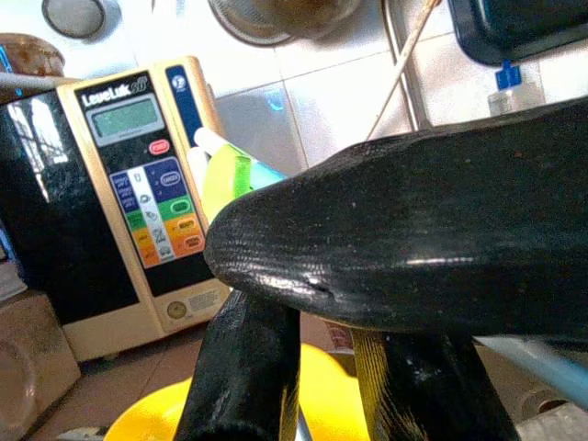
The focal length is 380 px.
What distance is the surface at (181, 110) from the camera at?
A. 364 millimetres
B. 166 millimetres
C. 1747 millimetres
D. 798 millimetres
A
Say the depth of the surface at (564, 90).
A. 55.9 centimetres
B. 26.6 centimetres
A
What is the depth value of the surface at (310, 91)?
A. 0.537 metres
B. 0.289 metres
A
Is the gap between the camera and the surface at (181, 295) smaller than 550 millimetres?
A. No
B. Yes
B
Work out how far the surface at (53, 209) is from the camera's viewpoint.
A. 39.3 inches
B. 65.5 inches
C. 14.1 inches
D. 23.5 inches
C
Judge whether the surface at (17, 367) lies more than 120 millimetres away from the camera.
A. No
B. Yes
B
